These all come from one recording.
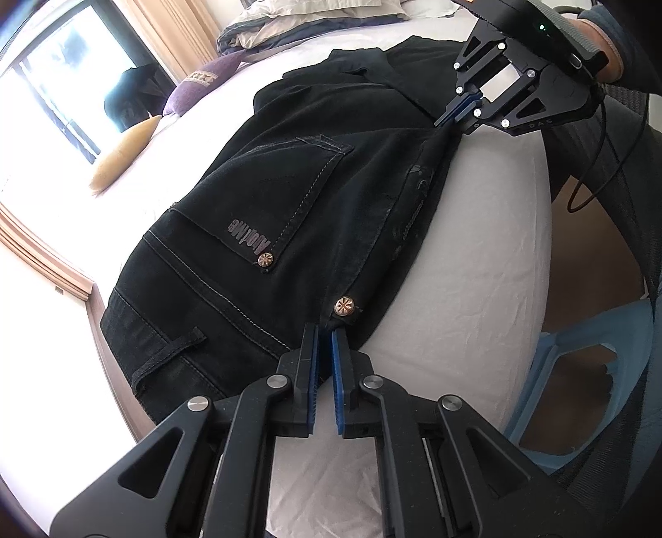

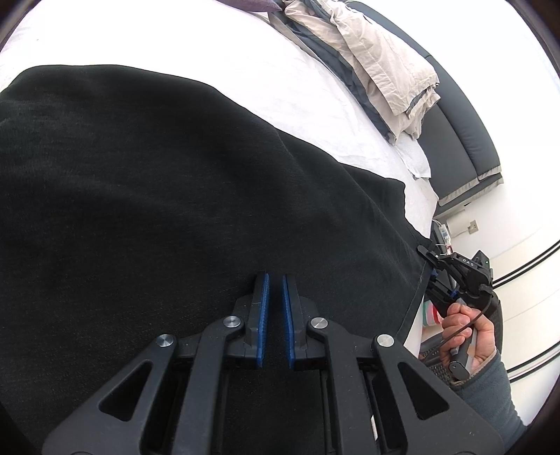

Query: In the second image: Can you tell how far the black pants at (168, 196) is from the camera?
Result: 3.7 inches
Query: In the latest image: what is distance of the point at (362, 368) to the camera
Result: 2.4 inches
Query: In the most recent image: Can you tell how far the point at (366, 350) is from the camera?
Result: 2.5 inches
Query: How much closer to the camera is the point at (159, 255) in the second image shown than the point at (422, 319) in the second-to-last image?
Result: 1.4 inches
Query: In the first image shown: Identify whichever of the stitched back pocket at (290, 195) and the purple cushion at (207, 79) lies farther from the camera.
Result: the purple cushion
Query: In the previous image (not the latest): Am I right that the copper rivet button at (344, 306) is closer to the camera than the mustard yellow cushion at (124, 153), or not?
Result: yes
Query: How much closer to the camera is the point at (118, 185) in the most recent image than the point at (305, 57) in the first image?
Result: 18.6 inches
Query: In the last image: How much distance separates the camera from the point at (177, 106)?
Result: 3.9 inches
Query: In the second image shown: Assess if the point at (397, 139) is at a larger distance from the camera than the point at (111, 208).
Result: yes
